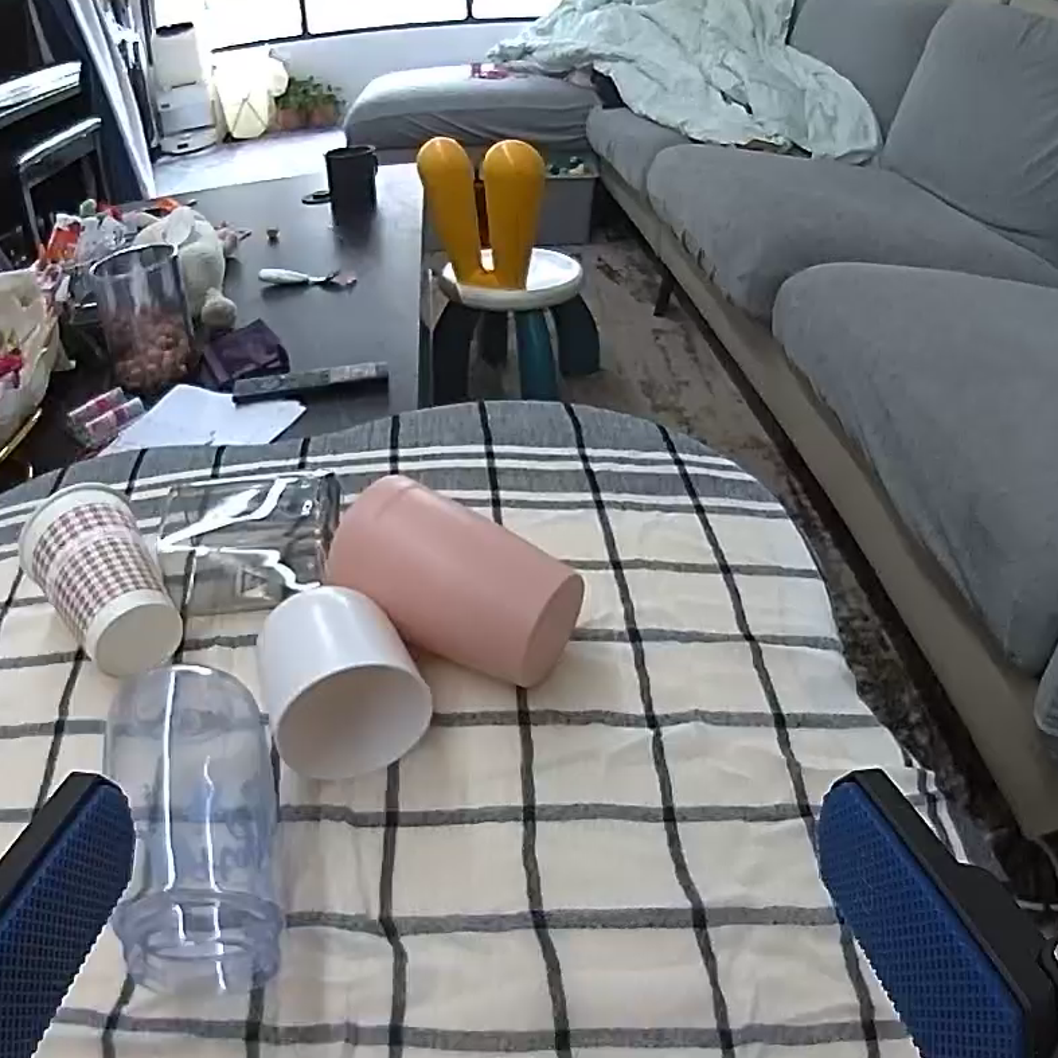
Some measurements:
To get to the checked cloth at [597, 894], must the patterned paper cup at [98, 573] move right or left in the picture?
Right.
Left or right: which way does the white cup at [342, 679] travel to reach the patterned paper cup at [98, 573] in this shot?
Left.
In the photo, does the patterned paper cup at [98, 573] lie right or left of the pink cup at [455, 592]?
Left.
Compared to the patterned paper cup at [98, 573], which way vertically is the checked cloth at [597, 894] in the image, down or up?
Down.
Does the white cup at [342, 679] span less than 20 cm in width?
Yes.
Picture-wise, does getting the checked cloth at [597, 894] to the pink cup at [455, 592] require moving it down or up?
Up.
